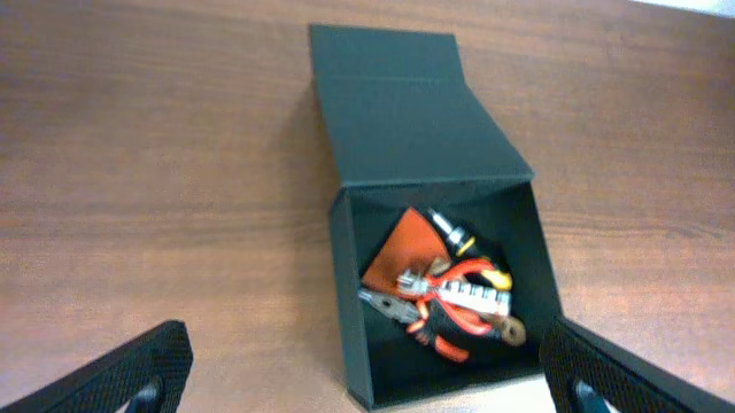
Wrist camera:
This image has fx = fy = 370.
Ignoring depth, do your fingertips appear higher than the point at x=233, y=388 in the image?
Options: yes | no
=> yes
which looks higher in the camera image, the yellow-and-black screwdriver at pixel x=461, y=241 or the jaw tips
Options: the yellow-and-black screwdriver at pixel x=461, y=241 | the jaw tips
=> the yellow-and-black screwdriver at pixel x=461, y=241
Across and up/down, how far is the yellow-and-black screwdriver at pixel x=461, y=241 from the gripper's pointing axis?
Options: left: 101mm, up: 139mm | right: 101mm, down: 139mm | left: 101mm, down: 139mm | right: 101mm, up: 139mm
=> right: 101mm, down: 139mm
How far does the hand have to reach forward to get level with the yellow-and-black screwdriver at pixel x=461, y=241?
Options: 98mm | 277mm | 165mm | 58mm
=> 277mm
